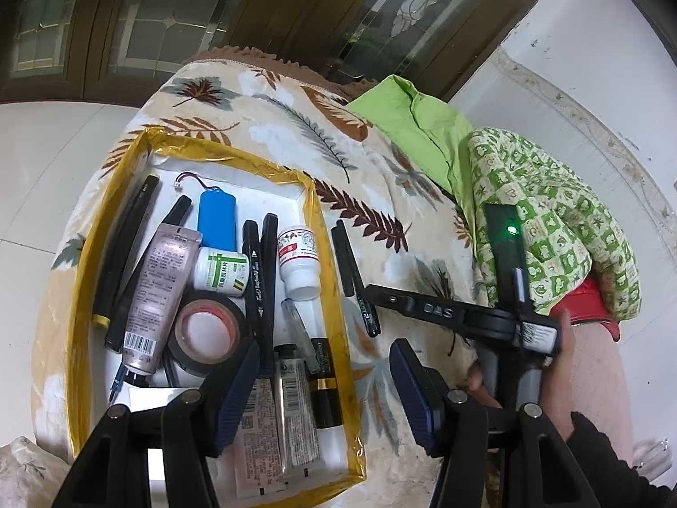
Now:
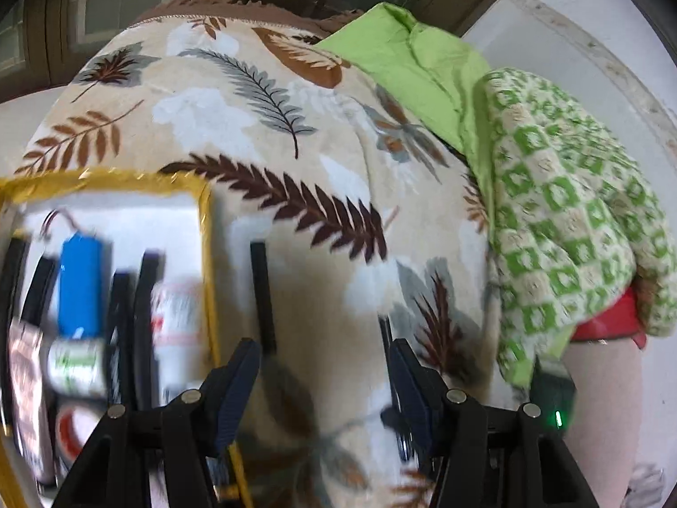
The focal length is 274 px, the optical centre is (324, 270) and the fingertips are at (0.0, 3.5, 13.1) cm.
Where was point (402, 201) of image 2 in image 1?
[414, 220]
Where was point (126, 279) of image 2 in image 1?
[255, 224]
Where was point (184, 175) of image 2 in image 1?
[298, 173]
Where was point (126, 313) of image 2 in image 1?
[258, 243]
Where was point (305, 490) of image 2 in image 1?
[375, 402]
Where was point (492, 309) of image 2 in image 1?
[481, 299]
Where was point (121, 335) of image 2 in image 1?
[257, 254]
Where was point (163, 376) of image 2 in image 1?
[294, 282]
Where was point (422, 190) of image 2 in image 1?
[426, 215]
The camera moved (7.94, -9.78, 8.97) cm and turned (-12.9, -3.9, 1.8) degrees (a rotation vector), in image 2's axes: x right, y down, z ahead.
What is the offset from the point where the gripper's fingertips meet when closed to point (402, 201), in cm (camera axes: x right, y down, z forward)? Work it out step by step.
Match in image 1: (414, 220)
Lens distortion: small
Without the rotation = (414, 220) rotated by (12.9, 3.9, -1.8) degrees = (440, 146)
Shift in y = 146 - 201 = -55 px
Pixels from centre = 146 - 270 = -124 px
Depth = (focal length * move down - pixels from centre * move ahead) / shift = (274 * (-9.78) - (-124) * 8.97) / (-55) = (-2679.72 - (-1112.28)) / (-55) = -1567.44 / (-55) = 28.5 cm
Right of the camera ~ 8.5 cm
Down from the camera ~ -7.6 cm
From the fingertips = (right, down, depth) - fingertips = (8.5, -7.6, 28.5) - (0.0, 3.5, 13.1) = (8.5, -11.1, 15.4) cm
If I closed now, would that point be between the fingertips? no
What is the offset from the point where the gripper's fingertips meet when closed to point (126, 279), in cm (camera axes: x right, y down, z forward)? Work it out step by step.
Match in image 1: (255, 224)
Lens distortion: too large to triangulate
Depth by eye ~ 14.1 cm
Right of the camera ~ -12.7 cm
Down from the camera ~ 0.6 cm
From the fingertips = (right, down, depth) - fingertips = (-12.7, 0.6, 14.1) - (0.0, 3.5, 13.1) = (-12.7, -2.9, 1.0) cm
If I closed now, would that point be between the fingertips? no
